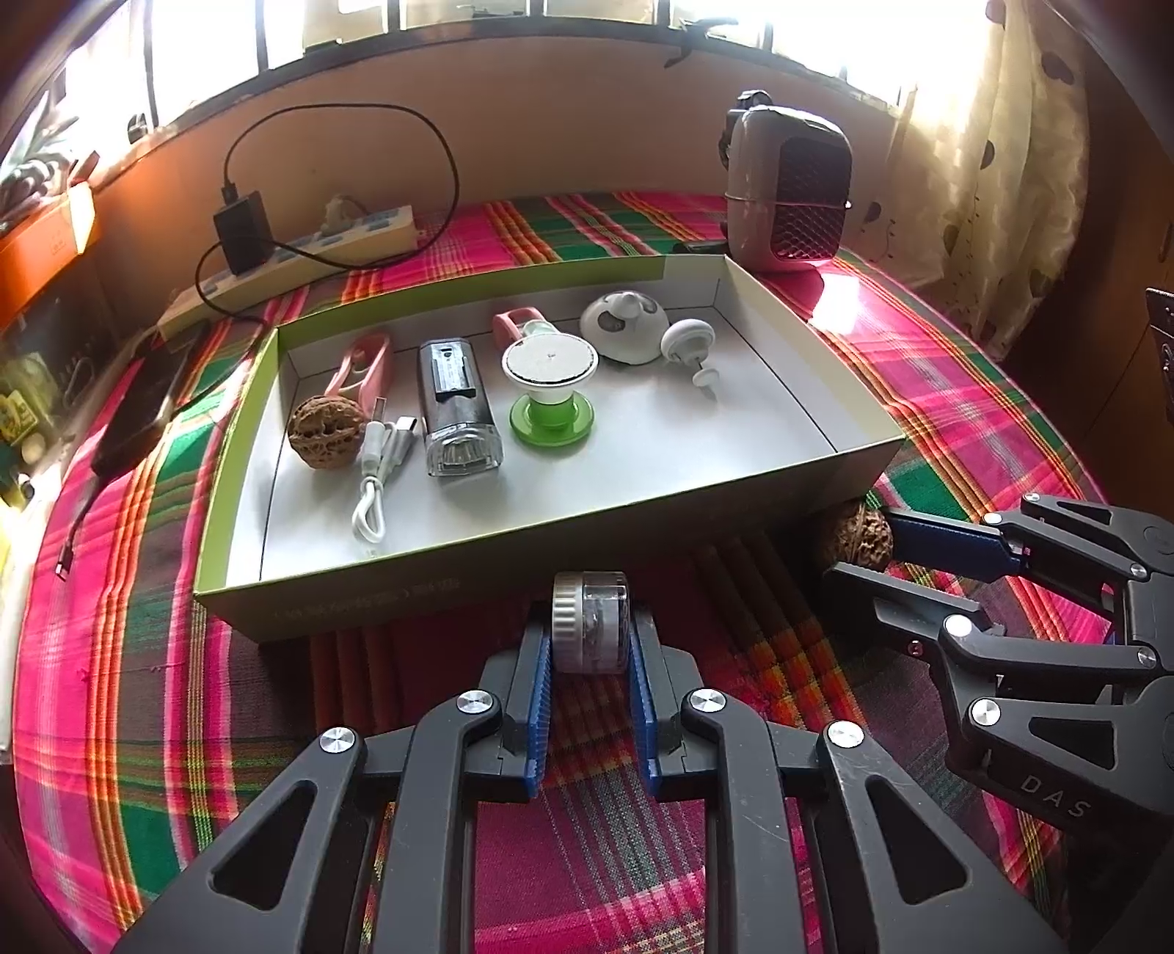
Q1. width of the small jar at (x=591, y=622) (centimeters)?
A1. Around 1.9cm.

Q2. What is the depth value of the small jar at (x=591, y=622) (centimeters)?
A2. Around 10.3cm.

